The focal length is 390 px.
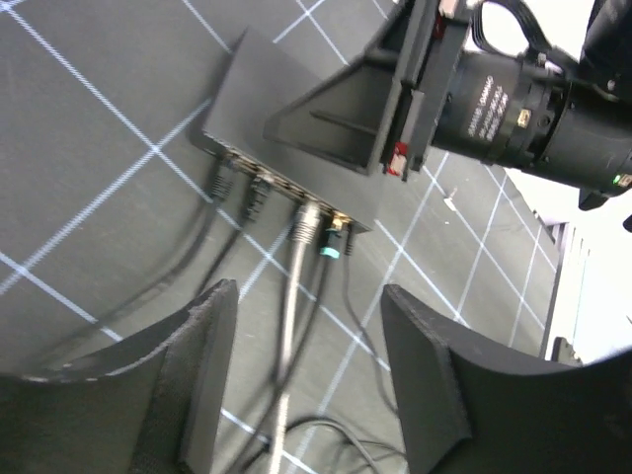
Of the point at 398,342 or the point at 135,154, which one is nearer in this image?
the point at 398,342

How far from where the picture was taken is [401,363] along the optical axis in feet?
0.367

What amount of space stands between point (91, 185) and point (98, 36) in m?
0.098

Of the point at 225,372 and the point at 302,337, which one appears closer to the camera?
the point at 225,372

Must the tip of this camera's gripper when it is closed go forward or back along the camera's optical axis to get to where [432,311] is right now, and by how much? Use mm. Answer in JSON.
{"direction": "back", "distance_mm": 42}

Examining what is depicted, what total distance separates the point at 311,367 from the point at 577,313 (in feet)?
1.676

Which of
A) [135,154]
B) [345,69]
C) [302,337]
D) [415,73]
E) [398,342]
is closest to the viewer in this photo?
[398,342]

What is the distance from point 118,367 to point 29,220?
0.609 feet

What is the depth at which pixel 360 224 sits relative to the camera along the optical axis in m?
0.323

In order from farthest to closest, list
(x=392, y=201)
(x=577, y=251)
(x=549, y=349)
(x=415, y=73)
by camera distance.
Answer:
(x=577, y=251) → (x=549, y=349) → (x=392, y=201) → (x=415, y=73)

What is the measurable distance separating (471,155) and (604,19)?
79 millimetres

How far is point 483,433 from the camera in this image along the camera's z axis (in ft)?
0.201

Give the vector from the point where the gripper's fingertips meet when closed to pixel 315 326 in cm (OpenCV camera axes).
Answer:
(0.2, 5.1, 15.8)

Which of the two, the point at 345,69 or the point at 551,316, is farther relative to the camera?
the point at 551,316

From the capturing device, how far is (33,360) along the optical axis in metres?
0.198

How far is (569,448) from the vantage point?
1.80 inches

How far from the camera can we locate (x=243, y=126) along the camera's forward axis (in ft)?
0.882

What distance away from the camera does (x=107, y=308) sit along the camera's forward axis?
8.75 inches

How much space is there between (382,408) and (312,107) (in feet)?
0.844

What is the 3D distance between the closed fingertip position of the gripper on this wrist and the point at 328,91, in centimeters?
12.7

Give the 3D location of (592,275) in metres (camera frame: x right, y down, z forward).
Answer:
(0.478, 0.062, 0.663)

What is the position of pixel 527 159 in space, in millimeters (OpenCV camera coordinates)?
(111, -42, 202)

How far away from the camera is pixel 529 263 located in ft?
1.774

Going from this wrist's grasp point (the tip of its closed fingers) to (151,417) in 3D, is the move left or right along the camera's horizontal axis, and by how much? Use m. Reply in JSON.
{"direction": "left", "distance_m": 0.026}

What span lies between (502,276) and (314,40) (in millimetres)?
357

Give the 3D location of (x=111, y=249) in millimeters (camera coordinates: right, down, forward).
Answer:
(-122, 6, 228)

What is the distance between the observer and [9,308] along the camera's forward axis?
0.642 feet
